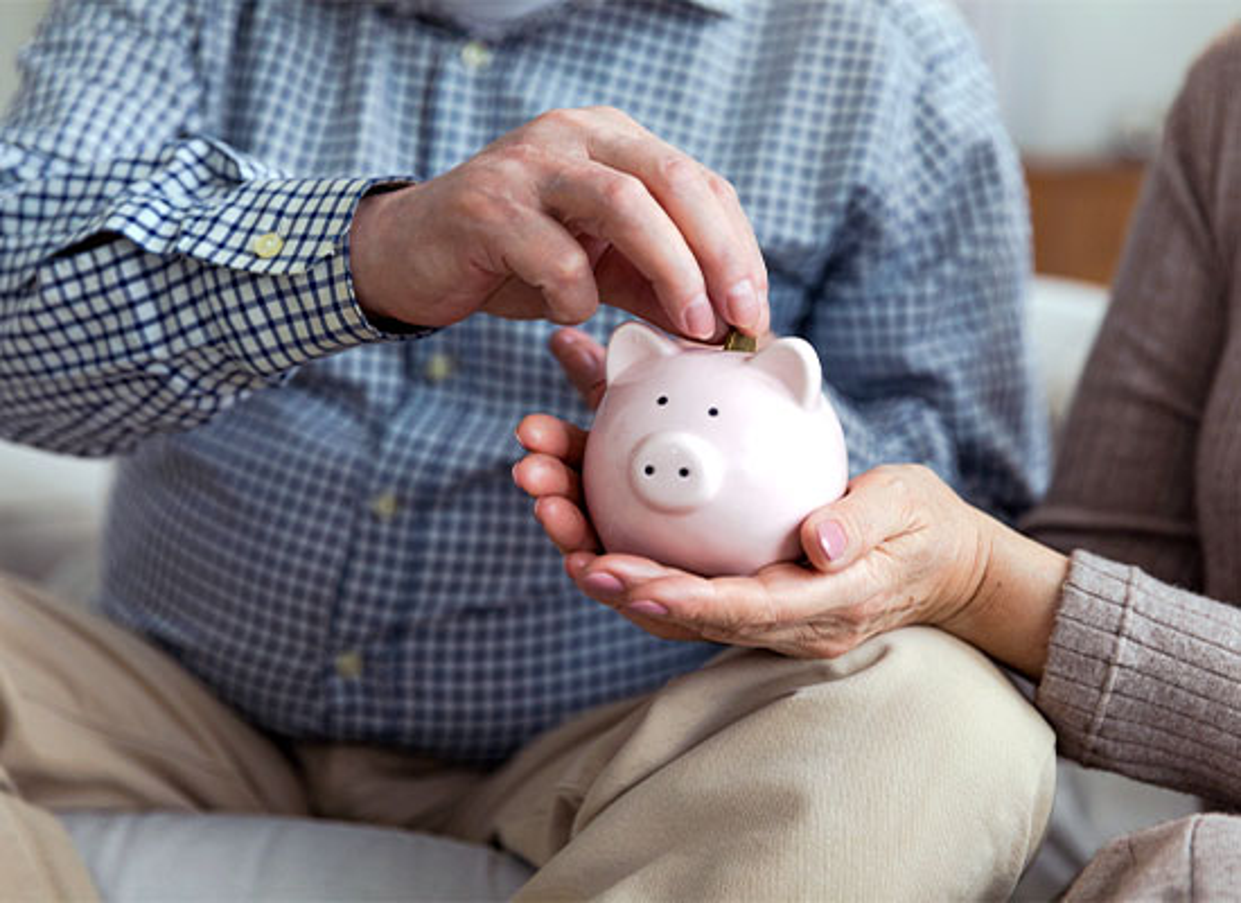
Given the spot at pixel (506, 344) and the piggy bank located at (709, 452), return the one farther from the camera.
The spot at pixel (506, 344).
Given the spot at pixel (418, 416) and the spot at pixel (1034, 653), return the one farther from the camera.
The spot at pixel (418, 416).
Need depth of the spot at pixel (138, 597) from the camera. Report lengths in meters.
1.016 meters.
